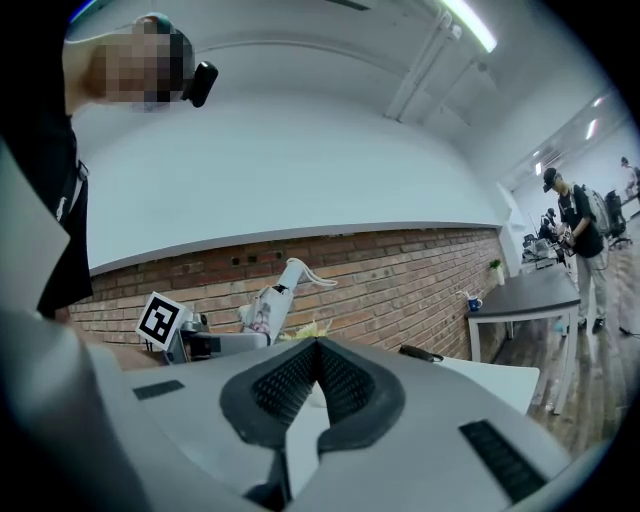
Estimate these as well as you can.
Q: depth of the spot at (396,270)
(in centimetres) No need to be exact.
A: Around 77 cm
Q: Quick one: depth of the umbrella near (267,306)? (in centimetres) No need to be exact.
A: Around 22 cm
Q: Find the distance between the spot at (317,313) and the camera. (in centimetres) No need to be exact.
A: Around 62 cm
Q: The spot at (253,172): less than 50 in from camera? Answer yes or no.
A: Yes
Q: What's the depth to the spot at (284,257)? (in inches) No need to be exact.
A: Around 26 in
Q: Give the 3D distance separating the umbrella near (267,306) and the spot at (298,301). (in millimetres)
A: Around 411 mm
